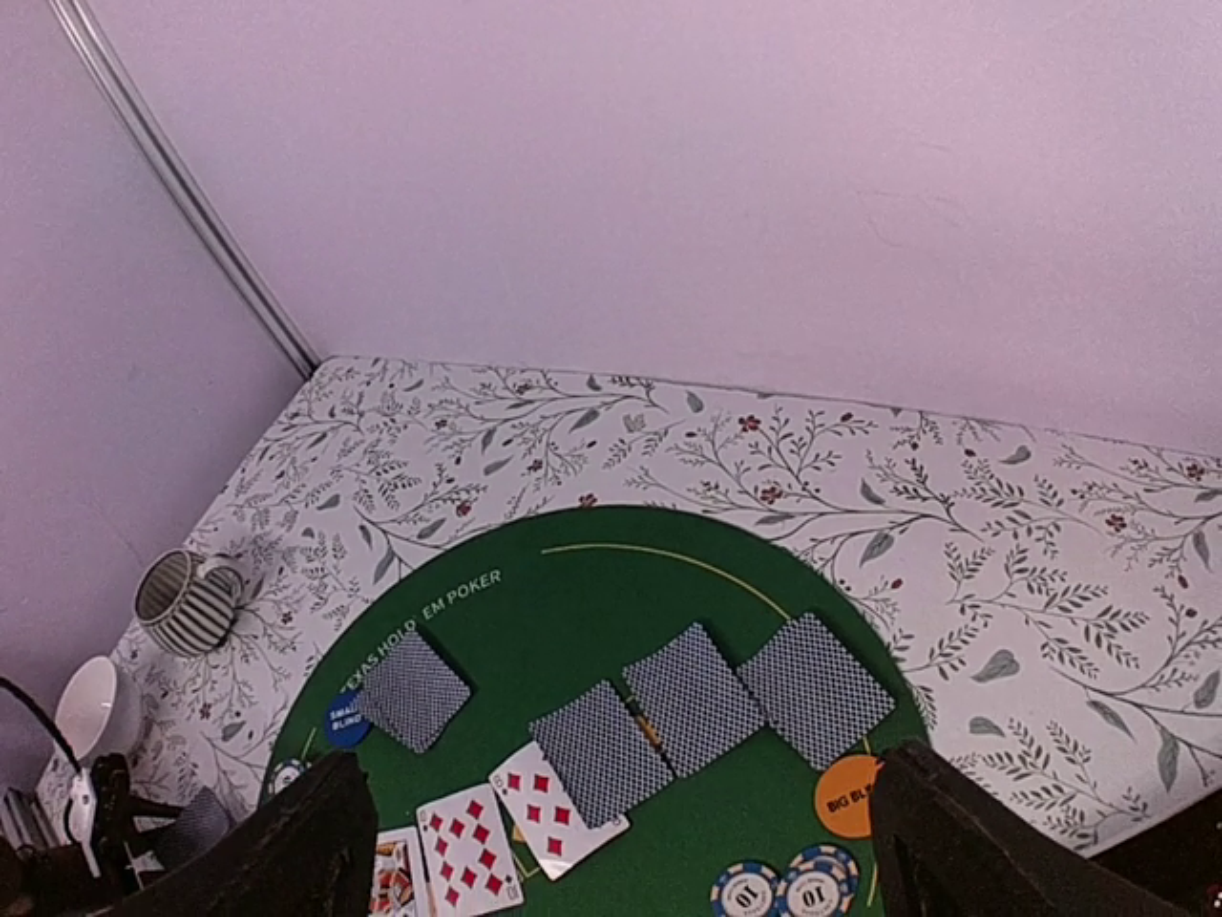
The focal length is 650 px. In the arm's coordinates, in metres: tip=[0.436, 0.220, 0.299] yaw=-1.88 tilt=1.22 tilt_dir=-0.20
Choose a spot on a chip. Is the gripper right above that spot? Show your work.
Chip: at (745, 889)
Where the gripper would land: (778, 894)
Offset right in the image ≈ -0.019 m
Offset up in the image ≈ 0.006 m
Image right, in the arm's axes = (cos(yaw), sin(yaw)) = (cos(-1.88), sin(-1.88)) = (-0.304, -0.953)
Image up, in the arm's axes = (-sin(yaw), cos(yaw)) = (0.953, -0.304)
Move = offset right × image right + offset up × image up = -0.019 × (-0.304, -0.953) + 0.006 × (0.953, -0.304) = (0.011, 0.016) m
Goal = tip + move = (0.436, 0.220) + (0.011, 0.016) = (0.447, 0.236) m
Distance to move = √(0.011² + 0.016²) = 0.019 m
Lined up (within 0.02 m)? 0.019 < 0.02, so yes
